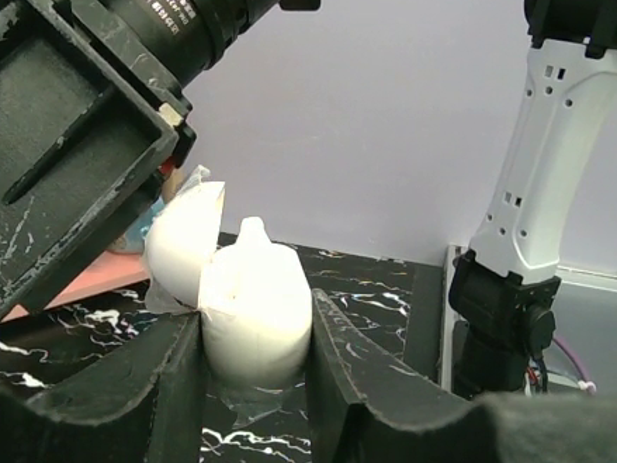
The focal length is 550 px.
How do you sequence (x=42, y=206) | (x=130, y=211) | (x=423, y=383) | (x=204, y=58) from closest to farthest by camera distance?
(x=423, y=383), (x=42, y=206), (x=204, y=58), (x=130, y=211)

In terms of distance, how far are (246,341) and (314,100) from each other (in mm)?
731

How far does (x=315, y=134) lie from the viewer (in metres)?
0.829

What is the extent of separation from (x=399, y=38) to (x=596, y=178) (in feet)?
1.075

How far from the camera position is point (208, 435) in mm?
494

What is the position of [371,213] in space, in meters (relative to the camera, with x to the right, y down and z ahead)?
(0.096, -0.028, 0.862)

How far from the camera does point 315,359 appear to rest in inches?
4.57

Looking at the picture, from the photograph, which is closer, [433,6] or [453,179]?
[433,6]

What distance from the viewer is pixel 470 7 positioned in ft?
2.353

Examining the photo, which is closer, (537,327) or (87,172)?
(87,172)

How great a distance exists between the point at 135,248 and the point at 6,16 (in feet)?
1.906

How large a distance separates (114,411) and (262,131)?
2.621 feet

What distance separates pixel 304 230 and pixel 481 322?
0.428 metres

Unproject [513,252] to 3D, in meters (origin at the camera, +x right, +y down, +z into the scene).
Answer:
(0.172, 0.018, 0.476)

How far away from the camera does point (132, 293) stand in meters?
0.691

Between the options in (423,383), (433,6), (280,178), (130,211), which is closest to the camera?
(423,383)

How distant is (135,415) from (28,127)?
12.4cm

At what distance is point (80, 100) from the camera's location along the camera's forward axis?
0.166m

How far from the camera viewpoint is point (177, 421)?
100 mm

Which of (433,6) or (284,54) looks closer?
(433,6)

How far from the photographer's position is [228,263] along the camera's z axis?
0.118 meters

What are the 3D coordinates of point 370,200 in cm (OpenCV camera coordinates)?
(9.3, -4.7, 85.4)

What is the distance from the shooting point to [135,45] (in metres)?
0.186
